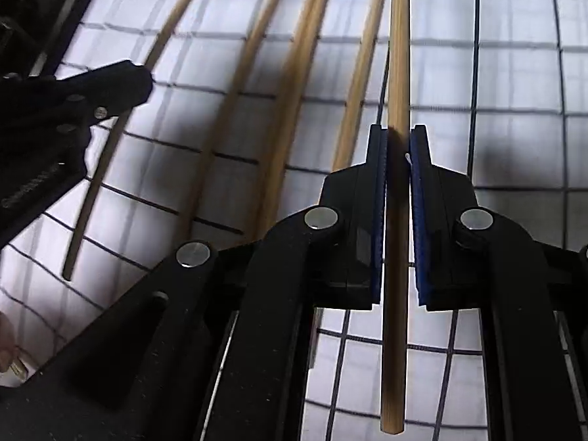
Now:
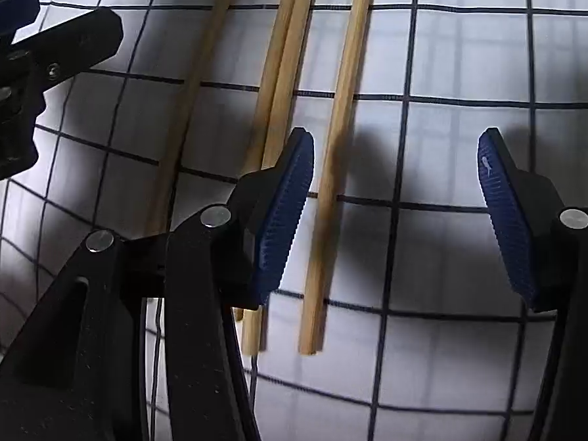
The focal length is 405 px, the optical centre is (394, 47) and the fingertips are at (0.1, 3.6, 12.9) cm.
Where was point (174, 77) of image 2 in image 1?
[193, 147]
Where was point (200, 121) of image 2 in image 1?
[211, 186]
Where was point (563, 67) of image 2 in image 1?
[498, 157]
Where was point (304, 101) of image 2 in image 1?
[292, 176]
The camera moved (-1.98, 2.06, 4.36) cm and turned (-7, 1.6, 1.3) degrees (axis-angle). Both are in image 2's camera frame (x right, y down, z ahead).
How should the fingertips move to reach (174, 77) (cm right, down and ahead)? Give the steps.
Match in image 1: (193, 147)
Lens distortion: too large to triangulate
Estimated depth ~ 16.7 cm
Right of the camera ~ -10.2 cm
Down from the camera ~ 1.4 cm
From the fingertips = (right, down, depth) - fingertips = (-10.2, 1.4, 16.7) - (0.1, 3.6, 12.9) = (-10.3, -2.2, 3.8) cm
Between the fingers? no
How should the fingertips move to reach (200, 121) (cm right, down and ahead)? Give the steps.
Match in image 1: (211, 186)
Lens distortion: too large to triangulate
Estimated depth ~ 15.6 cm
Right of the camera ~ -8.3 cm
Down from the camera ~ 3.1 cm
From the fingertips = (right, down, depth) - fingertips = (-8.3, 3.1, 15.6) - (0.1, 3.6, 12.9) = (-8.4, -0.5, 2.7) cm
Between the fingers? no
